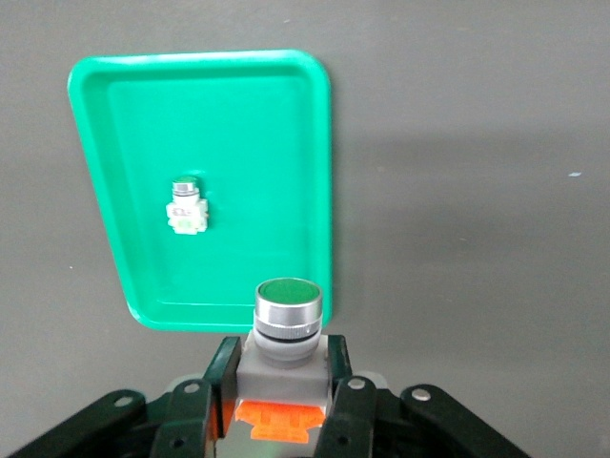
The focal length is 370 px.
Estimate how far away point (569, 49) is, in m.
0.346
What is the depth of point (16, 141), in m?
0.425
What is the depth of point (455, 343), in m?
0.499
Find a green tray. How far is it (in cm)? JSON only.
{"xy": [238, 121], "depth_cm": 39.6}
